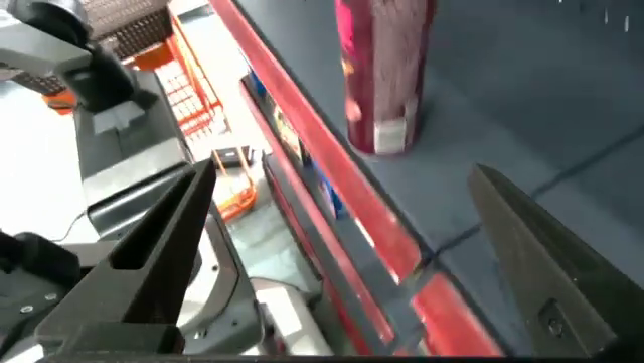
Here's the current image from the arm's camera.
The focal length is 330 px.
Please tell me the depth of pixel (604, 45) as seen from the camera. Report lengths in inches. 13.3
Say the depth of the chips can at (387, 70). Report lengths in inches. 8.8
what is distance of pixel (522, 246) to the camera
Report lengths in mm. 88
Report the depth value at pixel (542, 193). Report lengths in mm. 263
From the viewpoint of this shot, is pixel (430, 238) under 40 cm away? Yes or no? Yes.
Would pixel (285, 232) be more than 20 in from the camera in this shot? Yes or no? Yes.
